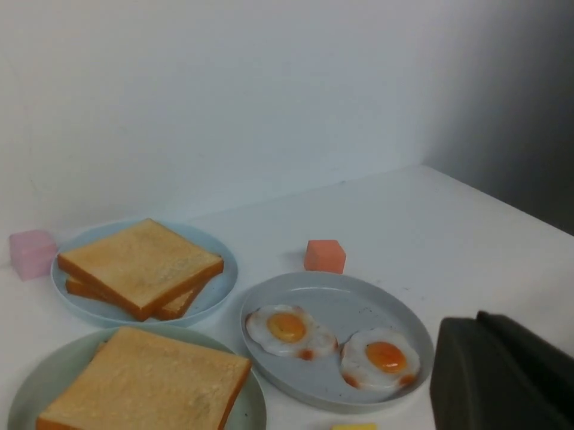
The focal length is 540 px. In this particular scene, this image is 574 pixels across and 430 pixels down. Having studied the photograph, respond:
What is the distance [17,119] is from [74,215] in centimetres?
12.6

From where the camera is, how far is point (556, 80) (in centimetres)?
114.4

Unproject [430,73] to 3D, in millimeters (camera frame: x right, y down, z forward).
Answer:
(223, -221, 859)

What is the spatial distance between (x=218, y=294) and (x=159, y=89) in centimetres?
22.6

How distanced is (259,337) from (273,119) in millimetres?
308

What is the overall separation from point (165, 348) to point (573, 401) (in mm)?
376

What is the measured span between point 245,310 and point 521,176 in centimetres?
95.4

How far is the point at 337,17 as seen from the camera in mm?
682

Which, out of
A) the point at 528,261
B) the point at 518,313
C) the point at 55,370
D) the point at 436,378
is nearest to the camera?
the point at 436,378

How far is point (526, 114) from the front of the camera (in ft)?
3.716

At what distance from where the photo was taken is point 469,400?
0.091 m

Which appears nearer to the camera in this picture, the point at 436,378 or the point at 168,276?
the point at 436,378

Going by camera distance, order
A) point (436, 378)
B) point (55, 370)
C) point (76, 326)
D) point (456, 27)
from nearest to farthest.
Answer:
1. point (436, 378)
2. point (55, 370)
3. point (76, 326)
4. point (456, 27)

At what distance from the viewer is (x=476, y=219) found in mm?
843

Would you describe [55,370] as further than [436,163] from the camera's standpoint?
No

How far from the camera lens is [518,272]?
71.6cm

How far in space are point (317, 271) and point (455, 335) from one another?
48.9 cm

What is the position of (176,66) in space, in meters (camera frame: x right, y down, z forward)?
(-0.117, -0.157, 0.570)

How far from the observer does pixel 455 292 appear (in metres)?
0.649

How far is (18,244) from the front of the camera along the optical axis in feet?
1.726

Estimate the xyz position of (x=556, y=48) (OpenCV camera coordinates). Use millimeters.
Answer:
(520, -323, 1073)

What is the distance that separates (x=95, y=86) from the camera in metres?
0.524
